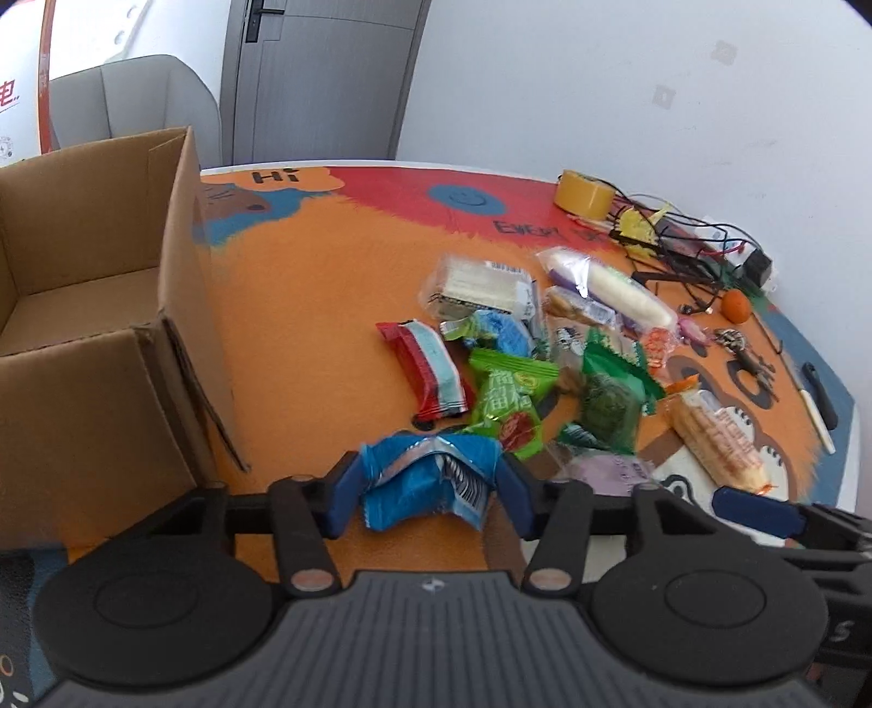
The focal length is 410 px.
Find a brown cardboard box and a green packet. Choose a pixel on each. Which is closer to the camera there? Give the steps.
Brown cardboard box: at (113, 360), depth ≈ 6.4 cm
Green packet: at (534, 377), depth ≈ 19.4 cm
Depths: 6.4 < 19.4
Closer: brown cardboard box
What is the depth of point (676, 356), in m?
0.295
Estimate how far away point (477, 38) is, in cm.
110.8
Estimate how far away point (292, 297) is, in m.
0.240
